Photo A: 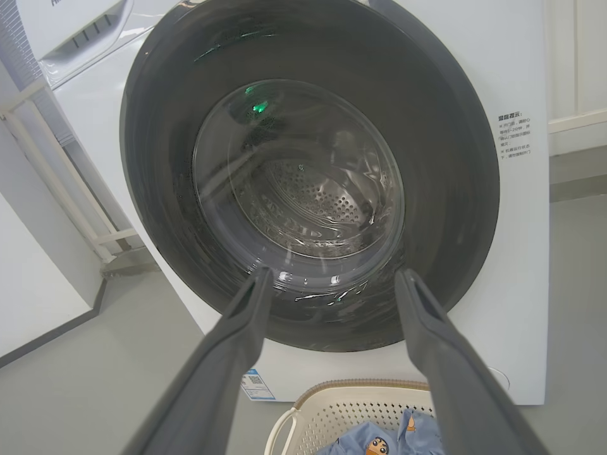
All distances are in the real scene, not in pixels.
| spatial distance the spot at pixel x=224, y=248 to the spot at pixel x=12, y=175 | 160 centimetres |
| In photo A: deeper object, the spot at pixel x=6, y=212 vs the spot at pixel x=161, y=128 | the spot at pixel x=6, y=212 |
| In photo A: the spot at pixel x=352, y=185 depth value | 43 centimetres |
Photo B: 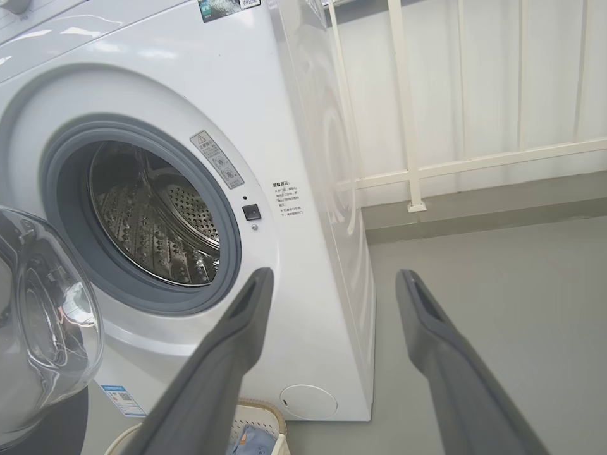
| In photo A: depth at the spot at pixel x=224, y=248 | 51 centimetres |
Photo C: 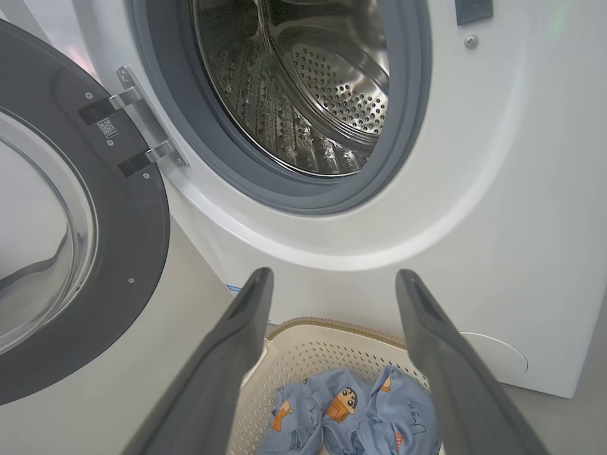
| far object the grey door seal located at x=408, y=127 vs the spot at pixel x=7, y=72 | the spot at pixel x=7, y=72 |
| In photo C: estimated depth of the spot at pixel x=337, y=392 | 44 centimetres |
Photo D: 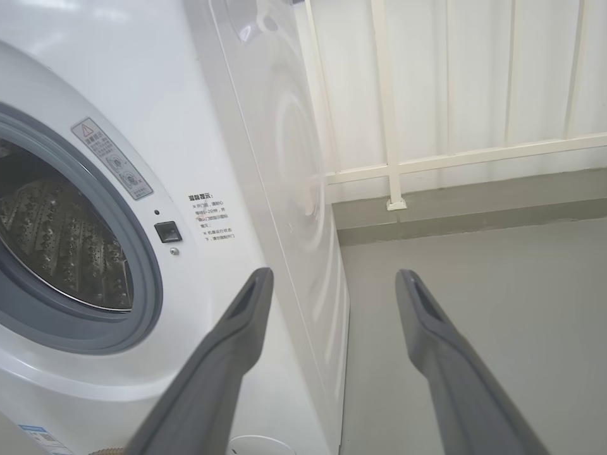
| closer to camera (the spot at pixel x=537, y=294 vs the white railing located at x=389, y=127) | the spot at pixel x=537, y=294 |
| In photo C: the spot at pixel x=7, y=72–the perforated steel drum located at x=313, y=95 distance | 50 centimetres |
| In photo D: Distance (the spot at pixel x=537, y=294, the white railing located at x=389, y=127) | 70 centimetres |
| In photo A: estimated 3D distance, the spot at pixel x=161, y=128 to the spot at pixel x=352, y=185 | 25 centimetres |
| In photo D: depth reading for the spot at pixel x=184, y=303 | 37 centimetres |
